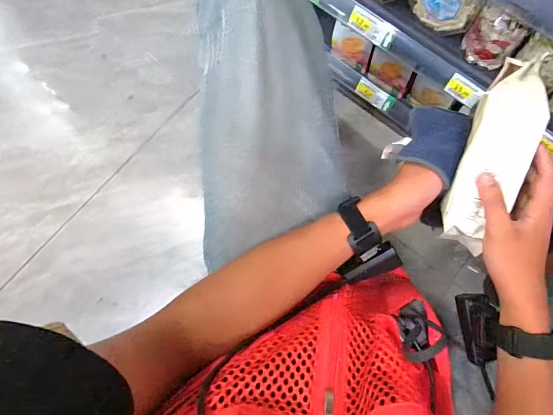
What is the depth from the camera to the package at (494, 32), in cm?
56.7
